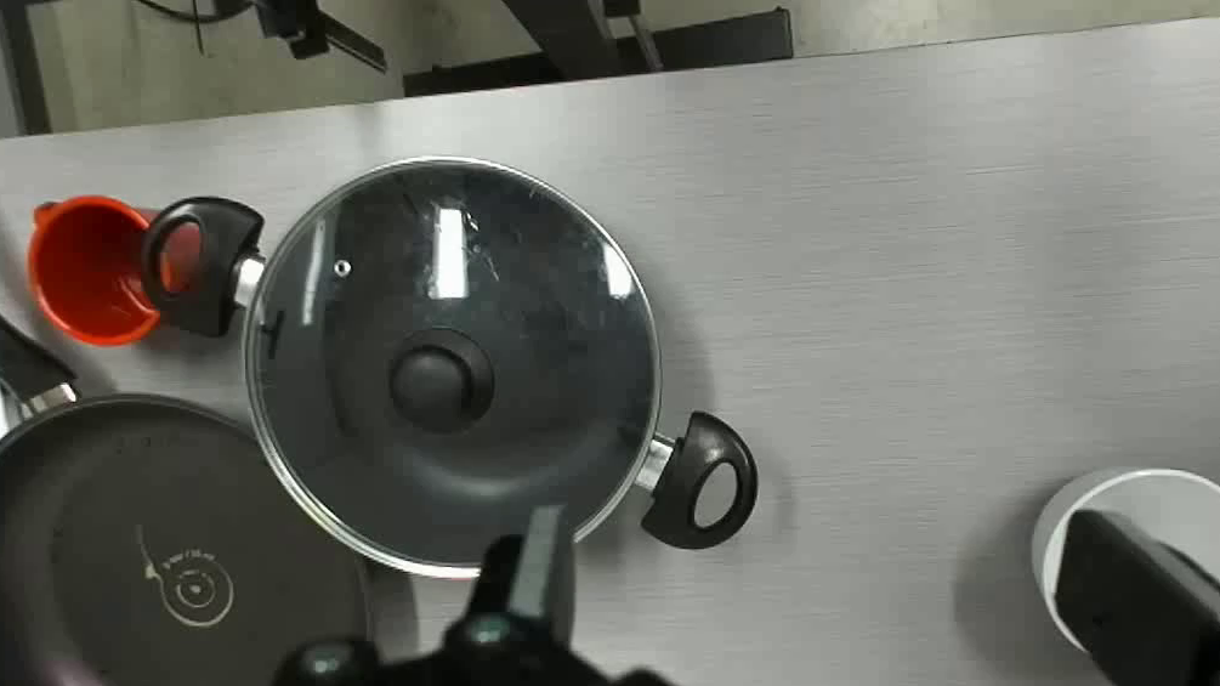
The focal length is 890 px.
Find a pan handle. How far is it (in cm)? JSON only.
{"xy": [33, 374], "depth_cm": 58.8}
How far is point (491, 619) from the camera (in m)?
0.12
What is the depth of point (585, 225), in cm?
49.0
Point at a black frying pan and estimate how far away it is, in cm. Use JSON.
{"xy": [146, 574], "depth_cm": 67.3}
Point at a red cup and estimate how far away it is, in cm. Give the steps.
Pixel: (81, 259)
Opposite edges: (88, 196), (97, 343)
Apparent size = √((97 − 88)² + (343 − 196)²) = 147 px
Physical size ≈ 9.2 cm
Distance from the camera = focal length × physical size ÷ apparent size = 890 × 9.2 ÷ 147 = 55.7 cm
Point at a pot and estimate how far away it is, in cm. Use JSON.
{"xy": [448, 338], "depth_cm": 47.8}
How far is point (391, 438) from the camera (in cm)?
52.9
